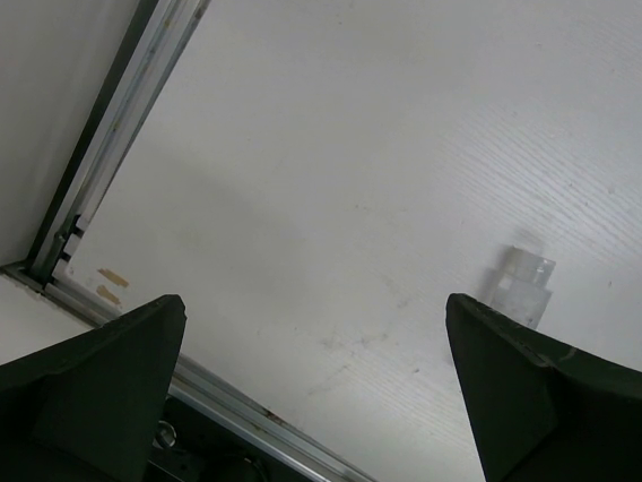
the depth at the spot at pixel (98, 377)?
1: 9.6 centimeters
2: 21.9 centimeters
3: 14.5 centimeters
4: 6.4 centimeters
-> 1: 9.6 centimeters
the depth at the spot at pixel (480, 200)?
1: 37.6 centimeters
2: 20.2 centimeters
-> 1: 37.6 centimeters
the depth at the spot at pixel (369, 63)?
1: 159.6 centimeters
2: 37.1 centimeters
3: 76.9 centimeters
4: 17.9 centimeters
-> 2: 37.1 centimeters
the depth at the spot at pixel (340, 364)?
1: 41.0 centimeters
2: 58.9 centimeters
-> 1: 41.0 centimeters
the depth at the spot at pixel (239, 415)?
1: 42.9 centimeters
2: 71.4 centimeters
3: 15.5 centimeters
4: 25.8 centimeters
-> 1: 42.9 centimeters
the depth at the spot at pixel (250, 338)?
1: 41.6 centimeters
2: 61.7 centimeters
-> 1: 41.6 centimeters
